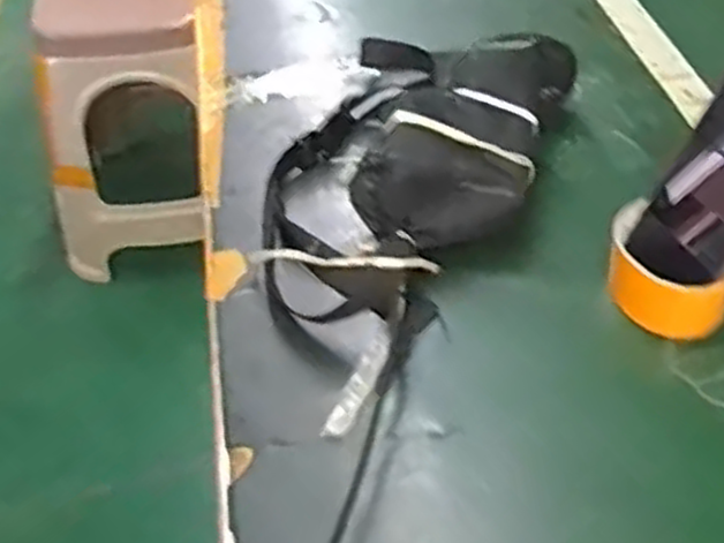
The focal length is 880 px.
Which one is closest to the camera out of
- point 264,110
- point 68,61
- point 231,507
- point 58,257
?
point 231,507

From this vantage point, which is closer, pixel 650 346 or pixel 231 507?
pixel 231 507

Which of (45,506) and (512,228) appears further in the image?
(45,506)

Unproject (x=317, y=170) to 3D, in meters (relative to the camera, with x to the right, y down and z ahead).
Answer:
(-0.035, -0.083, 0.710)

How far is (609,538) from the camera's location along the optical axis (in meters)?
0.566

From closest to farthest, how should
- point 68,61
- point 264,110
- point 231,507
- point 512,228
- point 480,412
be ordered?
1. point 231,507
2. point 480,412
3. point 512,228
4. point 264,110
5. point 68,61

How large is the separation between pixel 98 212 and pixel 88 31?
29.2 cm

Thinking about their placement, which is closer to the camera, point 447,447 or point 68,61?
point 447,447

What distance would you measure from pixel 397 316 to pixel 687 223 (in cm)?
21.6

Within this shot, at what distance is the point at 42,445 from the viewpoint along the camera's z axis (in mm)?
1397

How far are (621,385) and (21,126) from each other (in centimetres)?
156.8

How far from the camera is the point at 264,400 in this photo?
22.28 inches

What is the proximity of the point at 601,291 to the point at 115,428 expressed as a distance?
1005 millimetres

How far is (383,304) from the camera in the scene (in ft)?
1.917

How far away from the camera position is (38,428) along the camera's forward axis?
1414mm

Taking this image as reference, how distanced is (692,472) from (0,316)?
1362 millimetres

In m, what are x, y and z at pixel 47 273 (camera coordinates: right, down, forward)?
(-0.568, 0.002, 1.620)

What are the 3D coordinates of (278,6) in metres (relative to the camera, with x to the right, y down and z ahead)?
(-0.088, -0.281, 0.918)

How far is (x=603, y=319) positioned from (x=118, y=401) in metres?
1.039

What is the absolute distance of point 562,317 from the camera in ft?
1.991

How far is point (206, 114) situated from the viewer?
30.51 inches

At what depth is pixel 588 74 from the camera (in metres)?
0.754

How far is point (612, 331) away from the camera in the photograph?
598mm
